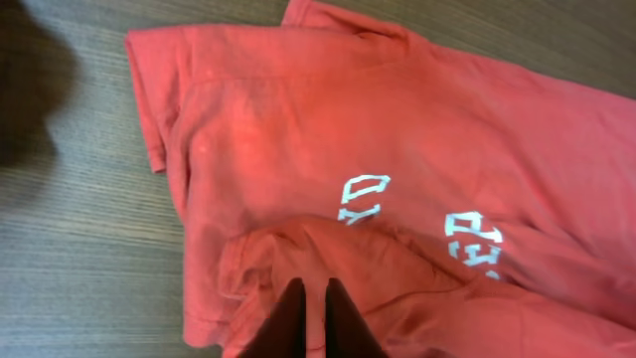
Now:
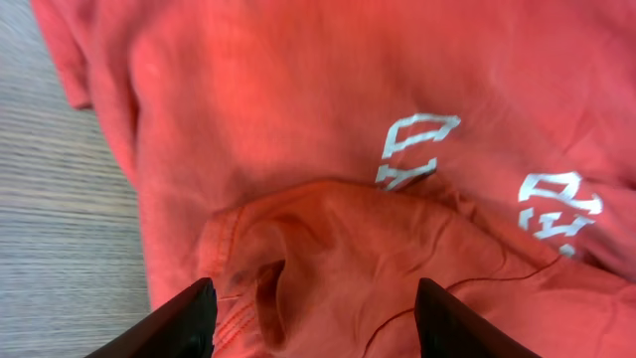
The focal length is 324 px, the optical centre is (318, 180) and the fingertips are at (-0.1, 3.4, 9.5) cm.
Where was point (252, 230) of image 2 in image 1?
[255, 248]
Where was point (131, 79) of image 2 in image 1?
[189, 154]
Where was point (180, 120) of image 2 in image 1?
[215, 178]
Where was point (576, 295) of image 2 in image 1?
[492, 303]
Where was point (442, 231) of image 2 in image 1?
[385, 252]
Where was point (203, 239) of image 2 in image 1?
[223, 255]
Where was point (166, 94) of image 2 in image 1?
[209, 163]
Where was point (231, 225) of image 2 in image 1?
[241, 245]
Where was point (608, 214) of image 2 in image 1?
[510, 243]
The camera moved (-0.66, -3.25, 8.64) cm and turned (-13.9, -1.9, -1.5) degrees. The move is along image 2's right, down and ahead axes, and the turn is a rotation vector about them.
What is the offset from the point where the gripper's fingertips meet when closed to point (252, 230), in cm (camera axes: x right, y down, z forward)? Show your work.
Match in image 1: (255, 248)
Lens distortion: small
Without the rotation = (255, 248) rotated by (13.9, 1.9, 1.5) degrees = (267, 167)
Parallax in y = 167 - 230 = -63 px
Pixels from centre = 167 - 180 = -13 px
Depth = (focal length * move down - pixels from centre * move ahead) / parallax = (324 * (-3.25) - (-13) * 8.64) / (-63) = (-1053 - (-112.32)) / (-63) = -940.68 / (-63) = 14.9 cm
Right of the camera = (x - centre x) * depth / focal length = (252 - 318) * 14.9 / 324 = -3.0 cm
Down from the camera = (y - centre y) * depth / focal length = (230 - 180) * 14.9 / 324 = 2.3 cm
From the fingertips = (right, down, depth) - fingertips = (-3.0, 2.3, 14.9) - (-0.1, 3.4, 9.5) = (-2.9, -1.1, 5.4) cm
Would closing now pinch that exact spot? no
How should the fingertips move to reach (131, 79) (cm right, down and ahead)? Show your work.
Match in image 1: (189, 154)
Lens distortion: small
Without the rotation = (189, 154) rotated by (13.9, 1.9, 1.5) degrees = (197, 69)
Parallax in x = 197 - 131 = 66 px
Pixels from centre = 197 - 318 = -121 px
Depth = (focal length * move right - pixels from centre * move ahead) / parallax = (324 * (-0.66) - (-121) * 8.64) / 66 = (-213.84 - (-1045.44)) / 66 = 831.6 / 66 = 12.6 cm
Right of the camera = (x - centre x) * depth / focal length = (131 - 318) * 12.6 / 324 = -7.3 cm
Down from the camera = (y - centre y) * depth / focal length = (79 - 180) * 12.6 / 324 = -3.9 cm
From the fingertips = (right, down, depth) - fingertips = (-7.3, -3.9, 12.6) - (-0.1, 3.4, 9.5) = (-7.2, -7.3, 3.1) cm
Would closing now pinch that exact spot? no
